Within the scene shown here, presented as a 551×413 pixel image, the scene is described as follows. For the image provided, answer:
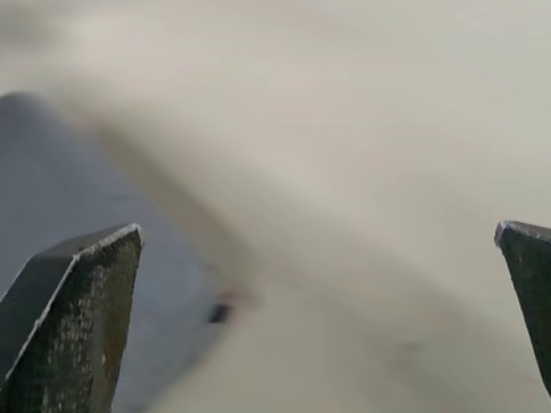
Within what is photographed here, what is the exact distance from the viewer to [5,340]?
0.06 metres

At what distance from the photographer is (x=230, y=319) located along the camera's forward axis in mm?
203

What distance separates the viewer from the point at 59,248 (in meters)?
0.08

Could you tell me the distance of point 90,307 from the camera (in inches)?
2.87

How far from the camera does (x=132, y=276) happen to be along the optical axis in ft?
0.31

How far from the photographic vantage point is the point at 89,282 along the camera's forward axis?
0.242 ft

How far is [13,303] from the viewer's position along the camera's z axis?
63mm

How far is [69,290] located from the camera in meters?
0.07

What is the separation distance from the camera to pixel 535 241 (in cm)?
8.8
